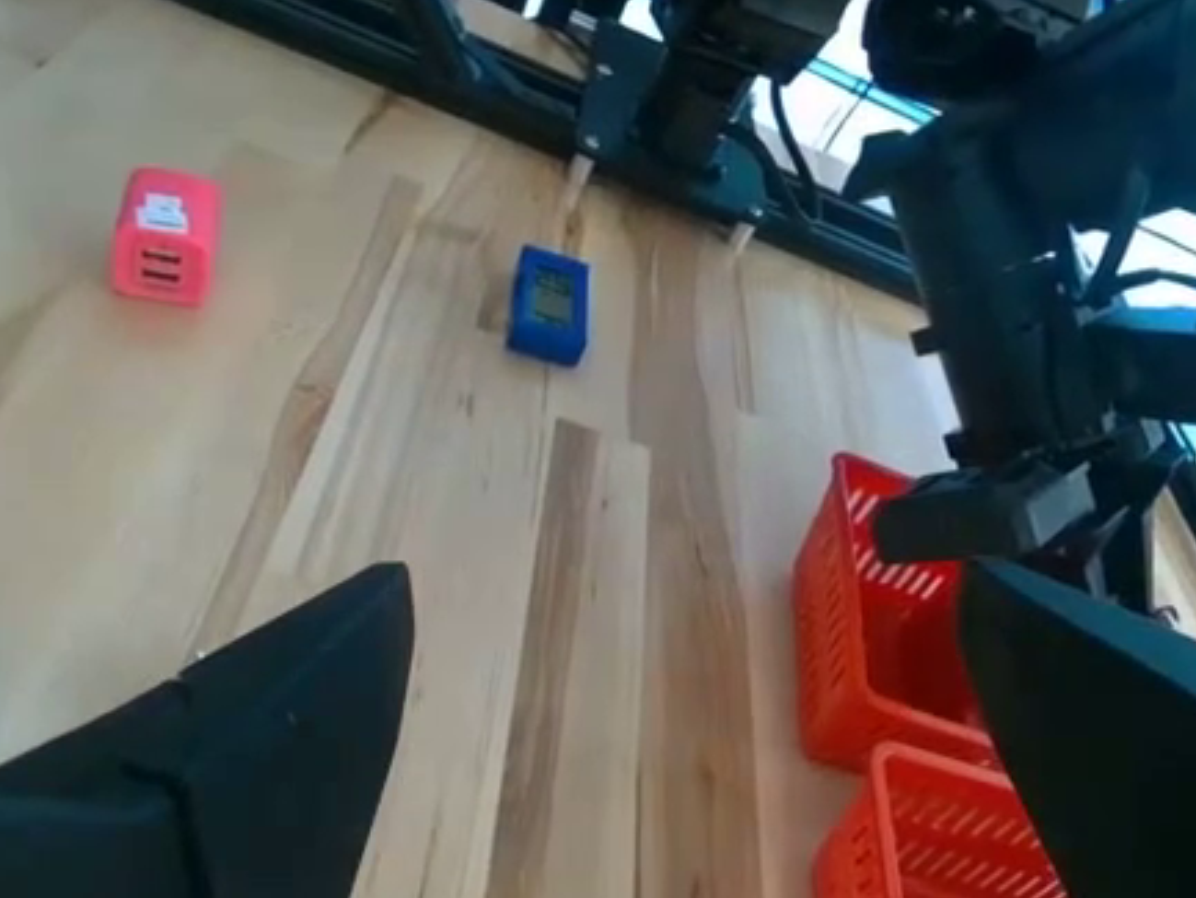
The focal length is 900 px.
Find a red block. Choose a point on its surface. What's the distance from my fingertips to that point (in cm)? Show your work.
Where the fingertips would meet: pixel (704, 590), depth ~ 10.9 cm
Red block: pixel (169, 216), depth ~ 32.8 cm
Forward = object depth - fingertip depth = 32.8 - 10.9 = 21.9 cm
Right of the fingertips ~ -17.6 cm
Down from the fingertips ~ -10.0 cm
Straight-line distance = sqrt(forward**2 + right**2 + down**2) = sqrt(21.9**2 + (-17.6)**2 + (-10.0)**2) = 29.8 cm
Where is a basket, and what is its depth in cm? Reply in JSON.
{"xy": [929, 866], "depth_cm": 29.7}
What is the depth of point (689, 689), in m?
0.322
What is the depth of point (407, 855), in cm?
24.7
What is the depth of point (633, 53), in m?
0.627
